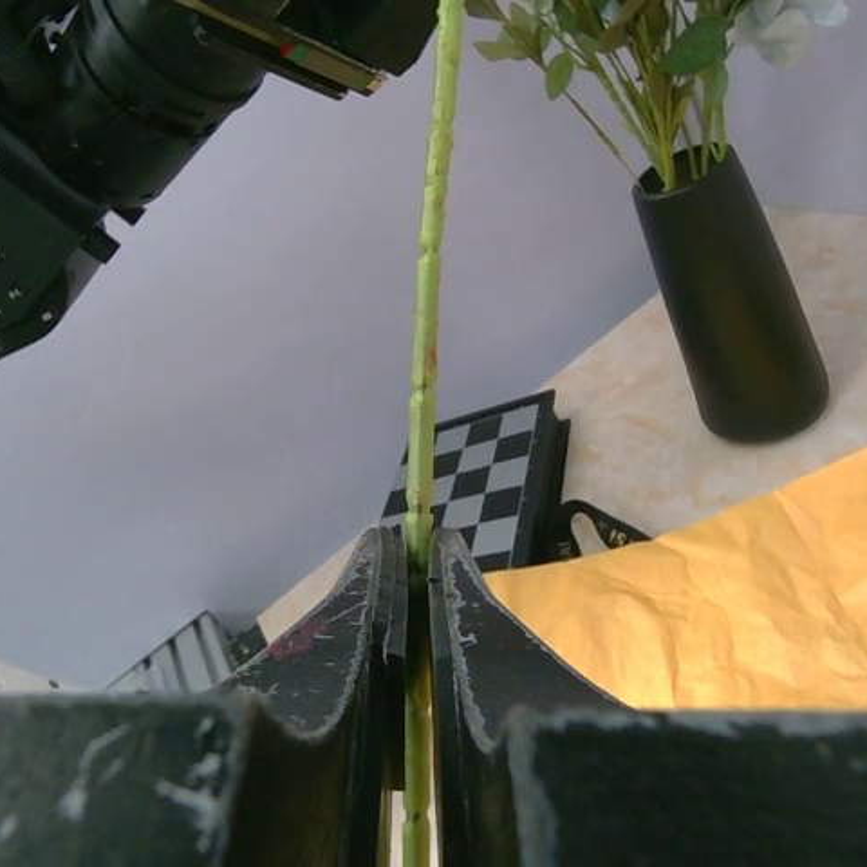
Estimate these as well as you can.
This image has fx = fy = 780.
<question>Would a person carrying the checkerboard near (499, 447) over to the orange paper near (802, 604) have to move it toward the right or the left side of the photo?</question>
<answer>right</answer>
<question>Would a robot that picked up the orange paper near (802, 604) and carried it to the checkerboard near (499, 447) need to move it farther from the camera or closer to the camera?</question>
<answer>farther</answer>
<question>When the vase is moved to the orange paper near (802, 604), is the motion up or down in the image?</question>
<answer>down</answer>
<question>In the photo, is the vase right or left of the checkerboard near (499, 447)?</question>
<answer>right</answer>
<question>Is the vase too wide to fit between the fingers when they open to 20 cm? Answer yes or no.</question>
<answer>No.</answer>
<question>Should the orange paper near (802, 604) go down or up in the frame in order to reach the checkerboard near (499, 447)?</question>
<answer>up</answer>
